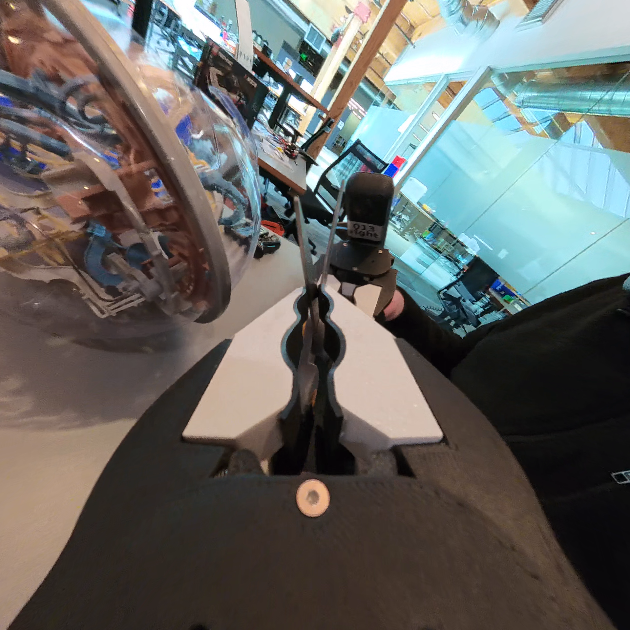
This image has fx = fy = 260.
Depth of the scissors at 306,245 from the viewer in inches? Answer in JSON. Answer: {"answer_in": 5.7}
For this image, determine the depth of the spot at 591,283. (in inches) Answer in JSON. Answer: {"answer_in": 14.6}
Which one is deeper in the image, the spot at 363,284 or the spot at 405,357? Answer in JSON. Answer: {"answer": "spot at 363,284"}
